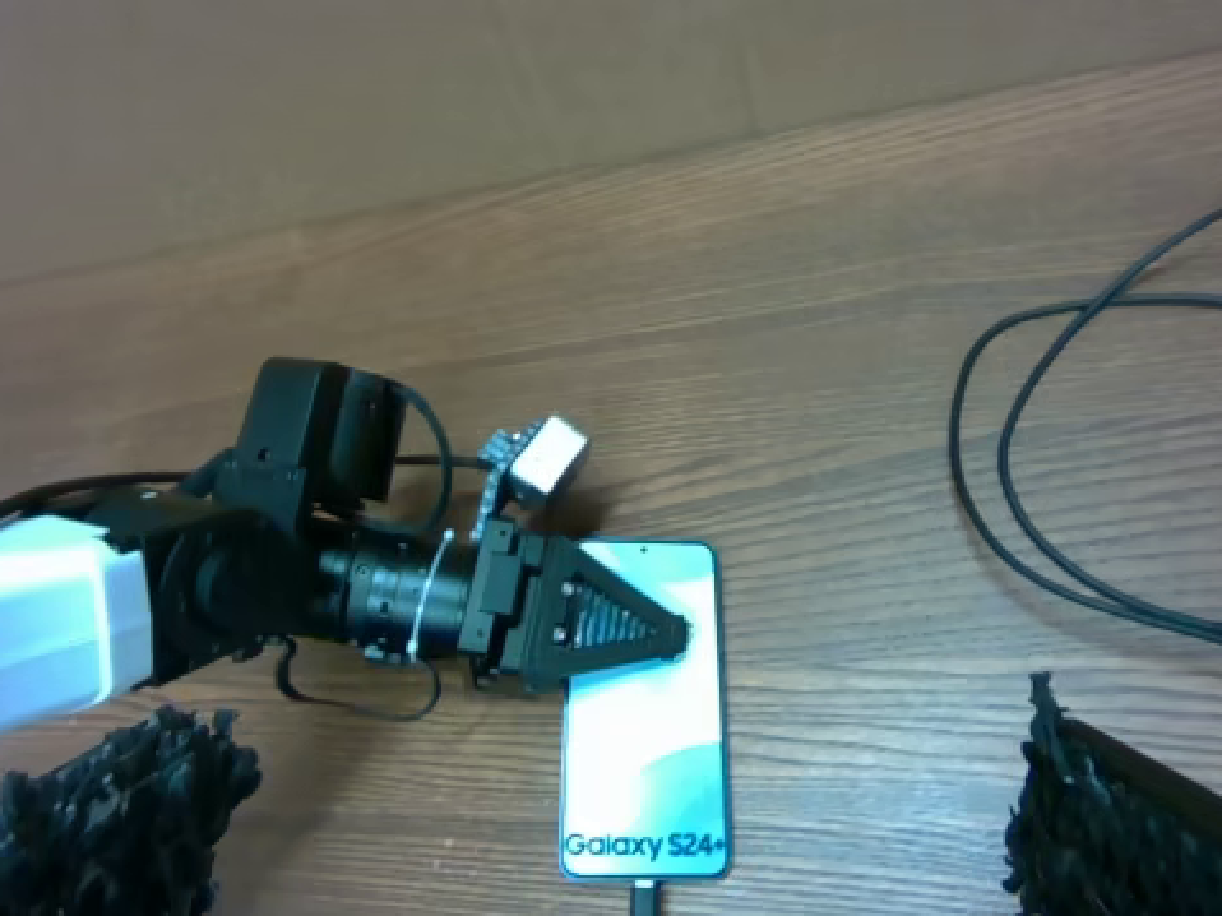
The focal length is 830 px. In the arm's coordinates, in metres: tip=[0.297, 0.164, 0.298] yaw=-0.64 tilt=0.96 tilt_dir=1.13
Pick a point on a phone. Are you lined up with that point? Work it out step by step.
Phone: pixel (644, 728)
Where the gripper would land, going straight down: (826, 869)
Gap right in the picture ≈ -0.080 m
Gap up in the picture ≈ 0.060 m
Picture right, in the arm's axes = (cos(yaw), sin(yaw)) = (cos(-0.64), sin(-0.64)) = (0.802, -0.597)
Picture up, in the arm's axes = (-sin(yaw), cos(yaw)) = (0.597, 0.802)
Move = gap right × picture right + gap up × picture up = -0.080 × (0.802, -0.597) + 0.060 × (0.597, 0.802) = (-0.028, 0.096) m
New position = tip + move = (0.297, 0.164) + (-0.028, 0.096) = (0.269, 0.260) m
Distance to move = √((-0.028)² + 0.096²) = 0.100 m
Lined up (within 0.02 m)? 0.100 ≥ 0.02, so no
